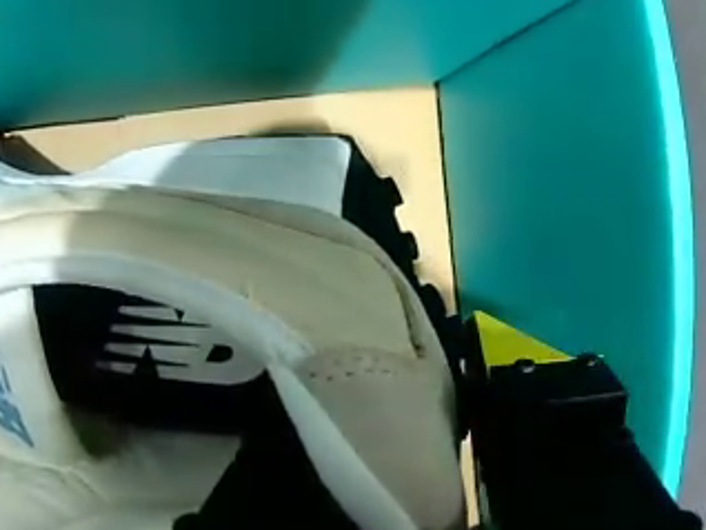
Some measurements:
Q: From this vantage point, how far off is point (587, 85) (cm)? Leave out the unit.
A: 10.4
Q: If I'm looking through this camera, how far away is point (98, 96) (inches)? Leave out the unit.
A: 5.8
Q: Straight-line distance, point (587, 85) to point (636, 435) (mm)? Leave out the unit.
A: 101
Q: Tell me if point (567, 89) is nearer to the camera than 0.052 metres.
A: no
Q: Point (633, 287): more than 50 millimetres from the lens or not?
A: yes
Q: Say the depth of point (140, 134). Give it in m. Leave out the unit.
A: 0.185
